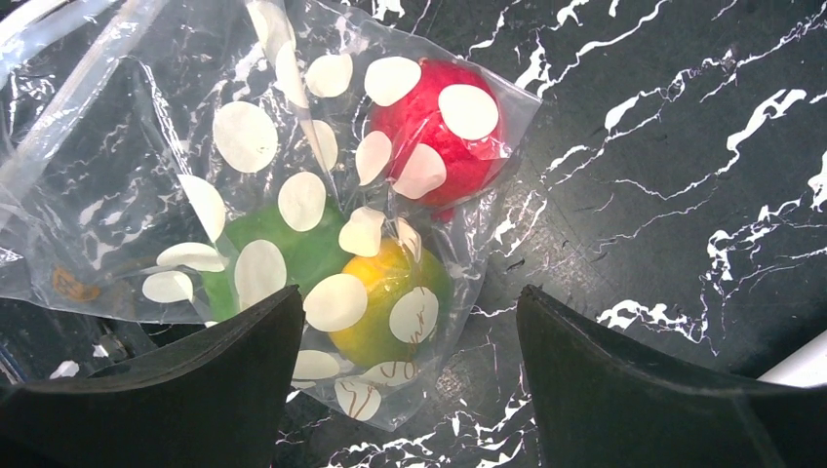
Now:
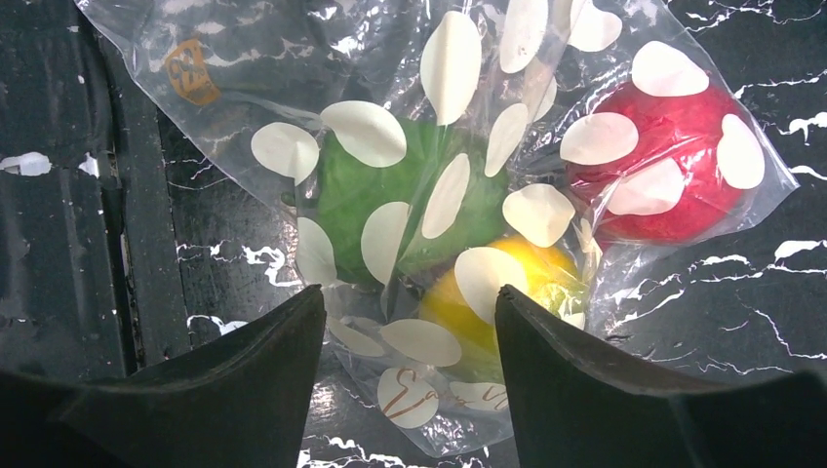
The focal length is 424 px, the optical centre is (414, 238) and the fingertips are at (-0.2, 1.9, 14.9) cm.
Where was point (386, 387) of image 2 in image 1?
[343, 397]
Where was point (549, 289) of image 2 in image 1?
[382, 285]
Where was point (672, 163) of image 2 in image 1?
[423, 146]
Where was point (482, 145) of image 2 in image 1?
[278, 220]
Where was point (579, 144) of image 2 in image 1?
[366, 166]
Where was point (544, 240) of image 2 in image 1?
[373, 250]
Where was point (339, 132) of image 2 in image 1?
[184, 263]
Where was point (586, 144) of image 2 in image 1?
[369, 164]
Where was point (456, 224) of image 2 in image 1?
[297, 274]
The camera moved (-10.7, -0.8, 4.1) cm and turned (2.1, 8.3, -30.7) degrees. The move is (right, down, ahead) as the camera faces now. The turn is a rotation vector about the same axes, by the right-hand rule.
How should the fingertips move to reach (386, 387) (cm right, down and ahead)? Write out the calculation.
Match in image 1: (343, 397)
Lens distortion: small
With the camera's turn undone = (343, 397) rotated by (-2.1, -8.3, 30.7) degrees = (198, 343)
Disparity in x = 198 - 386 = -188 px
Pixels from centre = 198 - 414 = -216 px
Depth = (focal length * move right - pixels from centre * move ahead) / disparity = (424 * (-10.7) - (-216) * 4.1) / (-188) = (-4536.8 - (-885.6)) / (-188) = -3651.2 / (-188) = 19.4 cm
Right of the camera = (x - centre x) * depth / focal length = (386 - 414) * 19.4 / 424 = -1.3 cm
Down from the camera = (y - centre y) * depth / focal length = (387 - 238) * 19.4 / 424 = 6.8 cm
From the fingertips = (right, down, depth) - fingertips = (-1.3, 6.8, 19.4) - (-0.2, 1.9, 14.9) = (-1.1, 4.9, 4.5) cm
Between the fingers? no
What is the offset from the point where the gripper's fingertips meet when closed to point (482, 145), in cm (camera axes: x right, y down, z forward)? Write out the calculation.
Match in image 1: (278, 220)
Lens distortion: small
With the camera's turn undone = (278, 220) rotated by (-2.1, -8.3, 30.7) degrees = (236, 147)
Disparity in x = 236 - 482 = -246 px
Pixels from centre = 236 - 414 = -178 px
Depth = (focal length * move right - pixels from centre * move ahead) / disparity = (424 * (-10.7) - (-178) * 4.1) / (-246) = (-4536.8 - (-729.8)) / (-246) = -3807 / (-246) = 15.5 cm
Right of the camera = (x - centre x) * depth / focal length = (482 - 414) * 15.5 / 424 = 2.5 cm
Down from the camera = (y - centre y) * depth / focal length = (145 - 238) * 15.5 / 424 = -3.4 cm
From the fingertips = (right, down, depth) - fingertips = (2.5, -3.4, 15.5) - (-0.2, 1.9, 14.9) = (2.7, -5.3, 0.6) cm
Between the fingers? no
